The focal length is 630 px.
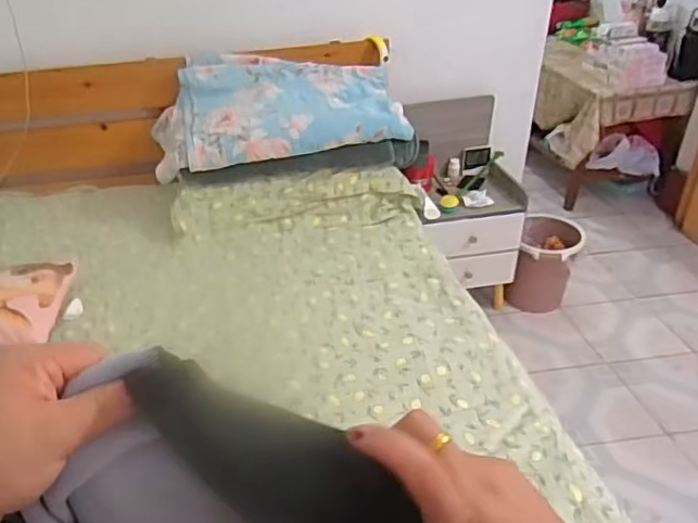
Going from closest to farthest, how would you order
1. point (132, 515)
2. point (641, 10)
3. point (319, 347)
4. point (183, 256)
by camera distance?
point (132, 515) → point (319, 347) → point (183, 256) → point (641, 10)

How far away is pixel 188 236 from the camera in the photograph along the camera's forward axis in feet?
5.358

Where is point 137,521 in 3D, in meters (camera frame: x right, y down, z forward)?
(-0.120, 0.147, 0.341)

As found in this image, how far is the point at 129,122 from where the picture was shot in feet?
6.027

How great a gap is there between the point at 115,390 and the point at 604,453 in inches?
67.89

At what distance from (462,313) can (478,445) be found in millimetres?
368

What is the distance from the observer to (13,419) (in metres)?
0.272

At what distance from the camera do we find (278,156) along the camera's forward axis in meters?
1.646

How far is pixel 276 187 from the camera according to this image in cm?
169.0

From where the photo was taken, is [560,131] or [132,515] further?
[560,131]

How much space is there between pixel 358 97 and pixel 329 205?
12.60 inches

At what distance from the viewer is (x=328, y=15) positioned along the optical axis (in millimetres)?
1985

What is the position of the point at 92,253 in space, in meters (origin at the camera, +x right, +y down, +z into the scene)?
(-0.699, -0.021, 1.623)

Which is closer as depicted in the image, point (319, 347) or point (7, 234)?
point (319, 347)

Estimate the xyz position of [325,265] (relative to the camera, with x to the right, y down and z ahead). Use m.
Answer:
(-0.065, 0.010, 1.571)

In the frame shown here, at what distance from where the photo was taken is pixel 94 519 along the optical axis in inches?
12.97

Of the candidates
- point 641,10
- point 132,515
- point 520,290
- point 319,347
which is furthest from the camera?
point 641,10

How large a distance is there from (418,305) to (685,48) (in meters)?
1.677

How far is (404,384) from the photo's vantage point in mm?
1249

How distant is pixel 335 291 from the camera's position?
58.97 inches

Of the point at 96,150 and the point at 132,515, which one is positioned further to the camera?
the point at 96,150

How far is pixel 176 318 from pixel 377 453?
46.02 inches

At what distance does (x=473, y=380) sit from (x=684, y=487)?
29.89 inches
